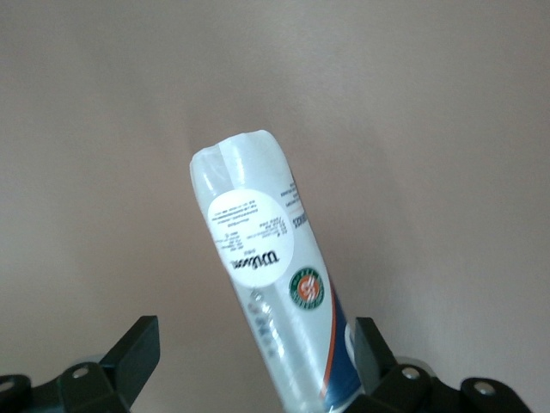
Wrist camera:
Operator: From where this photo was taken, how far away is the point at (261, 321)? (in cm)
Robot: 23.6 cm
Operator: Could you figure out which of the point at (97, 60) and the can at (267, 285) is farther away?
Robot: The point at (97, 60)
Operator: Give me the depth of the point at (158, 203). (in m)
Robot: 0.312 m
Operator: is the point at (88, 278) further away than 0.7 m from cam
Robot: No
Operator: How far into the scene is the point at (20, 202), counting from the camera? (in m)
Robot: 0.333 m
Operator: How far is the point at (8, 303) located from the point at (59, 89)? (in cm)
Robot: 23.3 cm
